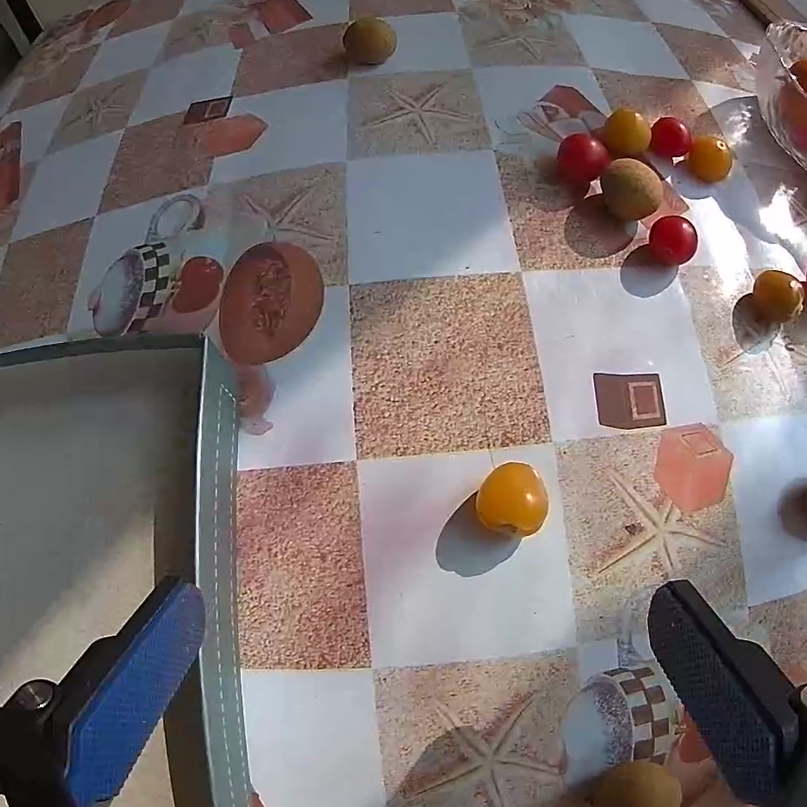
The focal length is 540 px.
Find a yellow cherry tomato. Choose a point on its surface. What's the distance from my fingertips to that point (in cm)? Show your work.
Where the fingertips would meet: at (422, 566), depth ≈ 13.1 cm
Yellow cherry tomato: at (512, 502), depth ≈ 15.1 cm
Forward = object depth - fingertip depth = 15.1 - 13.1 = 2.0 cm
Right of the fingertips ≈ 2.6 cm
Down from the fingertips ≈ -1.3 cm
Total distance = √(forward² + right² + down²) = √(2.0² + 2.6² + (-1.3)²) = 3.5 cm
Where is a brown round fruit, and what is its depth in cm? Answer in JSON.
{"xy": [638, 797], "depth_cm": 11.9}
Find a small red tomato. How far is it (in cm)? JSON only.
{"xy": [585, 153], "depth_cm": 18.9}
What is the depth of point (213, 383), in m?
0.15
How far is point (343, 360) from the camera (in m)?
0.18
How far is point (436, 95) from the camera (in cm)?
22.4
